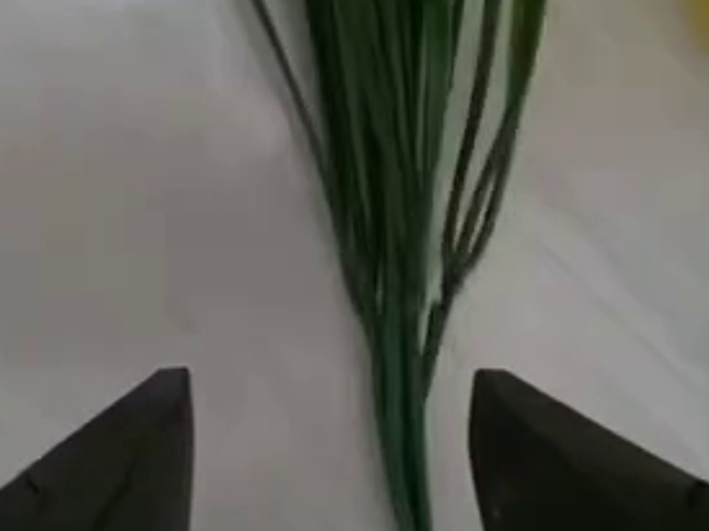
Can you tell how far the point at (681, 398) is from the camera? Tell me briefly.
The point at (681, 398) lies at roughly 172 millimeters from the camera.

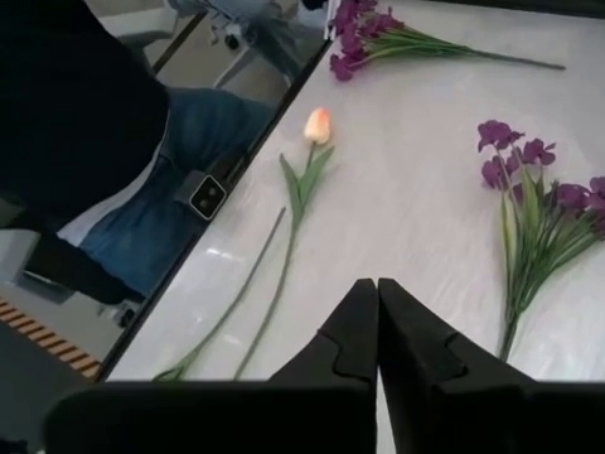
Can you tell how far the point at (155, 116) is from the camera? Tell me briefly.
The point at (155, 116) lies at roughly 828 millimeters from the camera.

